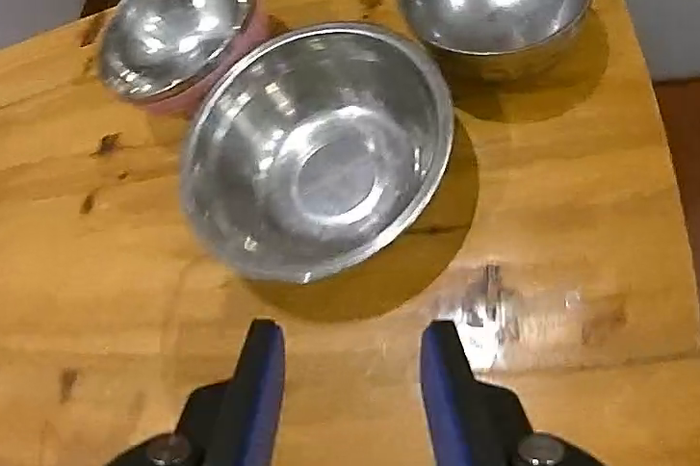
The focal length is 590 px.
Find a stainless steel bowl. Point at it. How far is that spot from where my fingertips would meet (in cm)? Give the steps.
Where the fingertips would meet: pixel (354, 346), depth ≈ 12.9 cm
Stainless steel bowl: pixel (319, 148), depth ≈ 35.0 cm
Forward = object depth − fingertip depth = 35.0 − 12.9 = 22.1 cm
Right of the fingertips ≈ -1.9 cm
Down from the fingertips ≈ -5.7 cm
Straight-line distance = √(forward² + right² + down²) = √(22.1² + (-1.9)² + (-5.7)²) = 22.9 cm
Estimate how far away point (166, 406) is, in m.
0.315
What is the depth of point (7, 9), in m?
1.268
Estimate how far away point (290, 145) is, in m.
0.353
